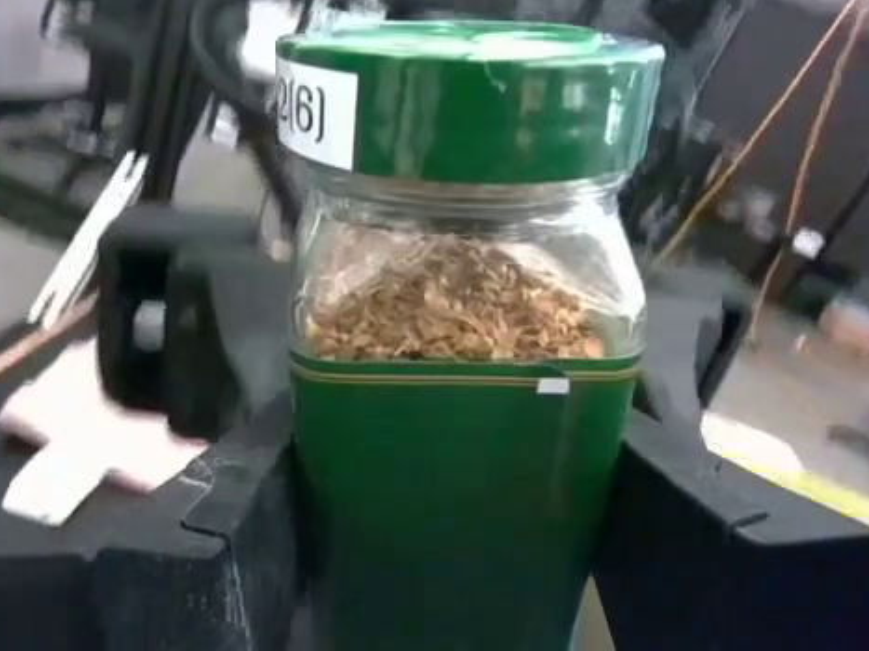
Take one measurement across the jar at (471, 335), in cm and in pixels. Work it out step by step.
Physical size ≈ 4.3 cm
Edges: (291, 335), (642, 335)
Size in pixels = 642 - 291 = 351 px
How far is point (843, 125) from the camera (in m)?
3.596
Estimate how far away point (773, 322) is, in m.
4.765
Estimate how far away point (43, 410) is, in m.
0.360
